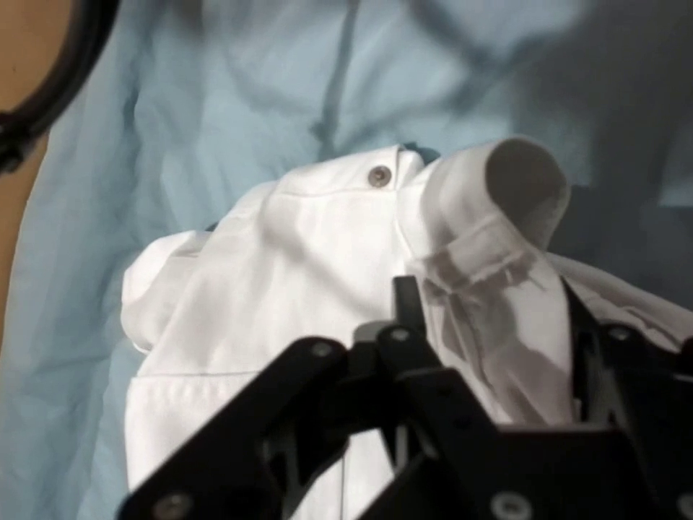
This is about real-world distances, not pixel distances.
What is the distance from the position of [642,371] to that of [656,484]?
0.035 metres

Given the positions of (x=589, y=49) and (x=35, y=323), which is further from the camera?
(x=35, y=323)

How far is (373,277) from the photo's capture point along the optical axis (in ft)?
0.687

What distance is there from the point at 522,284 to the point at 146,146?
0.267 metres

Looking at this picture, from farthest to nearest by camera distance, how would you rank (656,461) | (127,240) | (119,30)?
1. (127,240)
2. (119,30)
3. (656,461)

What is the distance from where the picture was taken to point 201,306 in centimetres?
24.8

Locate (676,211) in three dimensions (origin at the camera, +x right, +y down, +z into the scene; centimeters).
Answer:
(11.6, -1.7, 17.9)

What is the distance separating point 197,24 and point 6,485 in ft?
1.318

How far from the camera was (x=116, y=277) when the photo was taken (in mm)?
374

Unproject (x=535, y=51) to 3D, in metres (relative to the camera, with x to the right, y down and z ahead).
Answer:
(0.073, -0.081, 0.201)

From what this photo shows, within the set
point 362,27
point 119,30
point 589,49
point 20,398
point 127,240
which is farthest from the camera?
point 20,398

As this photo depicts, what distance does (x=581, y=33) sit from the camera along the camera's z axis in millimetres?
190

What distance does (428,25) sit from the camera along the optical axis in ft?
0.741

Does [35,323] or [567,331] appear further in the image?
[35,323]

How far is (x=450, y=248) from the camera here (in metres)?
0.161

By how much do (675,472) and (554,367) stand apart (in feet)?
0.219

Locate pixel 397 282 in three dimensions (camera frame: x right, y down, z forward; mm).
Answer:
(16, 7, 160)

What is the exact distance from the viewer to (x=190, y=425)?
0.735 feet

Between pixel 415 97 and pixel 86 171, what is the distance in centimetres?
22.2

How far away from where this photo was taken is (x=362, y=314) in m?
0.207

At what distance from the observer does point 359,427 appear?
4.78 inches

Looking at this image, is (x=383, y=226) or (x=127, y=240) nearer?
(x=383, y=226)
